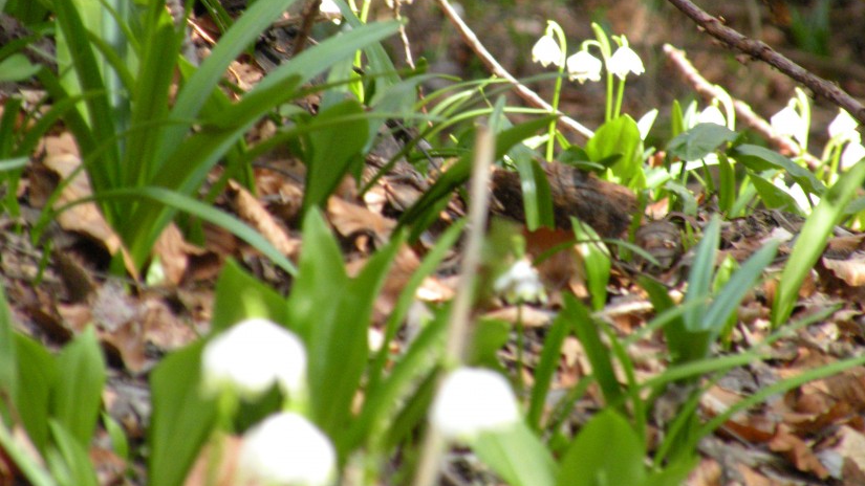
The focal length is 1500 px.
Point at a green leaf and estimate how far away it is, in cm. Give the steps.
Position in the image: (333, 322)
Edges: (317, 211), (338, 449)
Size in pixels = sqrt((338 - 317)**2 + (449 - 211)**2) = 239 px
Physical size ~ 7.8 cm
Distance = focal length * physical size / size in pixels = 1500 * 7.8 / 239 = 49.0 cm
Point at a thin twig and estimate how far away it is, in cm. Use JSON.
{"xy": [447, 3], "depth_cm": 85.7}
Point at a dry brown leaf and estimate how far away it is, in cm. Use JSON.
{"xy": [859, 270], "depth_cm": 66.9}
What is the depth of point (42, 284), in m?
0.55
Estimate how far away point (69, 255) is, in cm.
55.9
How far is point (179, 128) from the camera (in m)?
0.57
